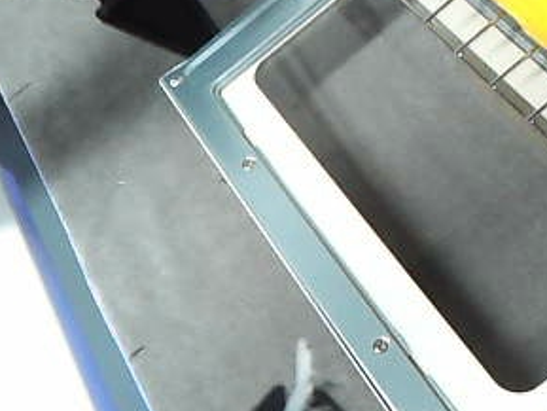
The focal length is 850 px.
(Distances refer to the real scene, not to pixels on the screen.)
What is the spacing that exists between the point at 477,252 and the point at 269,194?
10.2 cm

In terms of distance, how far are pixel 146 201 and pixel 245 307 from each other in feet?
0.32

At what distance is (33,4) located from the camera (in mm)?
614

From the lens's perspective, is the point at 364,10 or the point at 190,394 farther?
the point at 364,10

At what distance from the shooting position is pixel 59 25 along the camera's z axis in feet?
1.95

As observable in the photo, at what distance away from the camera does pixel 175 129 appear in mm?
509

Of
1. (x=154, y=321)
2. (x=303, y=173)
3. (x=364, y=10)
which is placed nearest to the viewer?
(x=303, y=173)

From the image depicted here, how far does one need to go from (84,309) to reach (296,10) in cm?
20.5

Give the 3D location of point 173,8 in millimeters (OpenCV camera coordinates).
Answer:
(-55, -108, 476)

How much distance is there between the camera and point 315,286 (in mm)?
378

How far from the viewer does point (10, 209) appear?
539 mm

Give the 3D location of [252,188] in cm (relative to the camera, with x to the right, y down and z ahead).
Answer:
(-1.0, -0.8, 41.5)

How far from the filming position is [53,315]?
486mm

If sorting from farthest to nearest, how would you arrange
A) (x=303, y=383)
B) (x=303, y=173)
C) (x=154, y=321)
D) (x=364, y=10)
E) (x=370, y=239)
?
1. (x=364, y=10)
2. (x=154, y=321)
3. (x=303, y=173)
4. (x=370, y=239)
5. (x=303, y=383)

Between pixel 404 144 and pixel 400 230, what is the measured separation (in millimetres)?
48

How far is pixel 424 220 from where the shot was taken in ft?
1.36

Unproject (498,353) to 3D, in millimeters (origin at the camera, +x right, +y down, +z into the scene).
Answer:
(100, 65, 373)

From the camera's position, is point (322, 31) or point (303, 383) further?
point (322, 31)

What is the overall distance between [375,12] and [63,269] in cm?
23.5

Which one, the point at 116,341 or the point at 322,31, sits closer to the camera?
the point at 116,341

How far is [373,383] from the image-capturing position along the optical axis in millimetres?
351

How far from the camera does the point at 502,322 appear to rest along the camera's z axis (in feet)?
1.24
